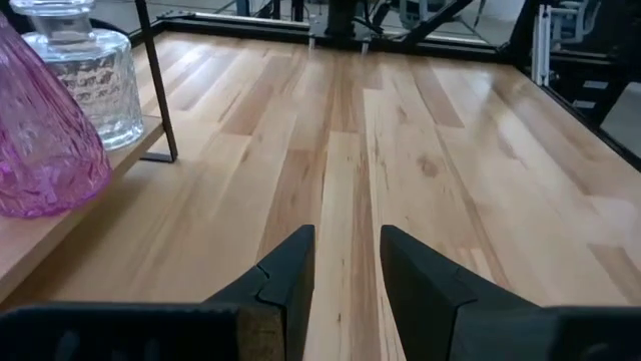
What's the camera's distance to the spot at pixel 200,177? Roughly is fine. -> Maybe 12 inches.
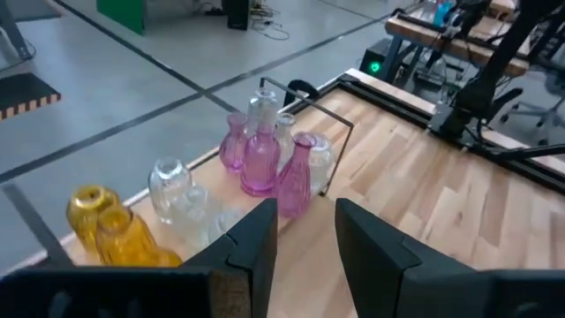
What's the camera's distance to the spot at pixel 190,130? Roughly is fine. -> Maybe 79 inches.
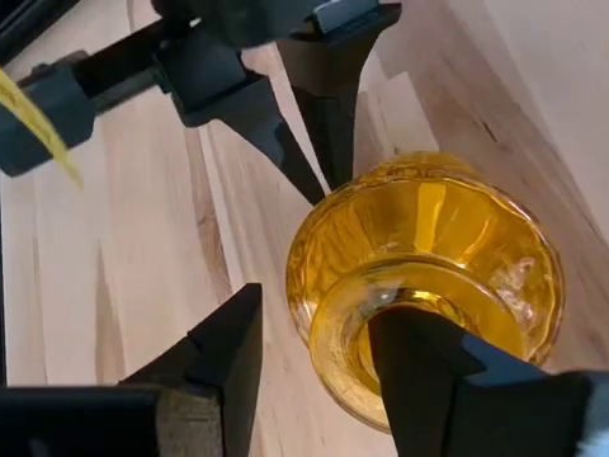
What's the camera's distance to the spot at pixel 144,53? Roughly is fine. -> Maybe 5 inches.
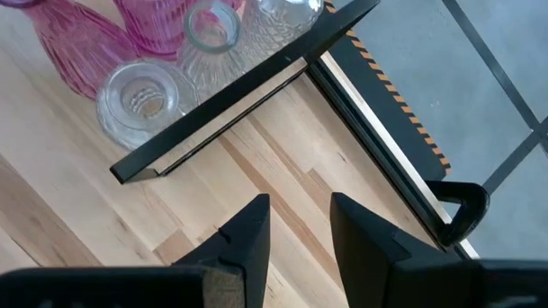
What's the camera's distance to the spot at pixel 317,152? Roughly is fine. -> Maybe 15 inches.
